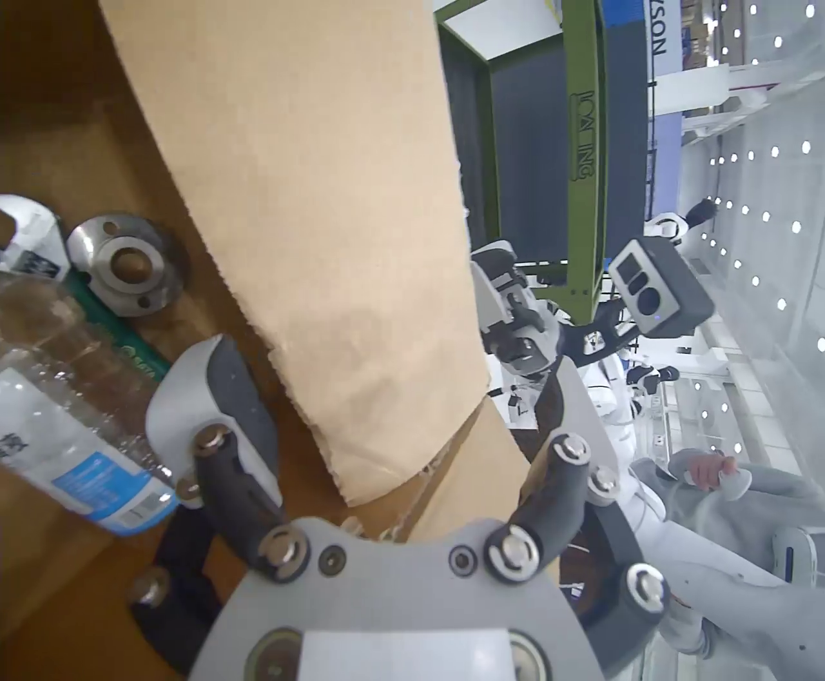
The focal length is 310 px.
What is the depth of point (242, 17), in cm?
8.4
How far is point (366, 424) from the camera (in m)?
0.144
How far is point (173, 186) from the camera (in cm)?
18.6
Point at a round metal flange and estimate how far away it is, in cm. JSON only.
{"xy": [95, 244], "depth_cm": 15.9}
